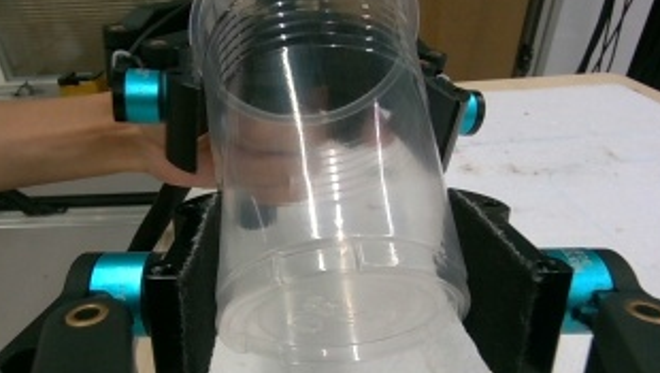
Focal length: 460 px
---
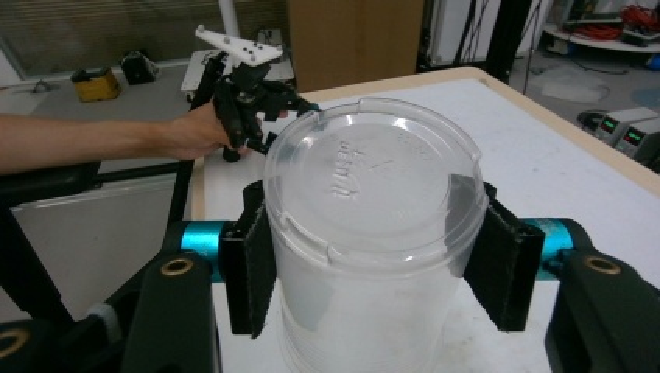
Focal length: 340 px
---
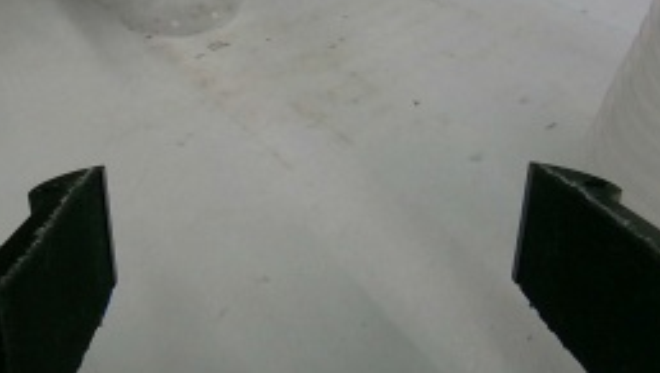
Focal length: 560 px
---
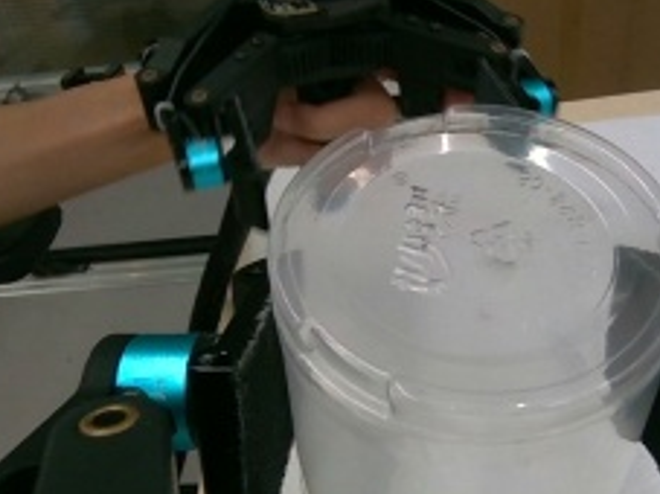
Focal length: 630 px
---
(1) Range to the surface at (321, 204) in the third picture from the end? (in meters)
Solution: Maybe 0.077m.
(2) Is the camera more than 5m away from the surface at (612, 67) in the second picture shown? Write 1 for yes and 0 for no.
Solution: 0
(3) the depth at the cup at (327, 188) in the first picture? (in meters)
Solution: 0.083m, roughly.
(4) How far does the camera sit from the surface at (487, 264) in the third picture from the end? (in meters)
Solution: Its depth is about 0.083m.
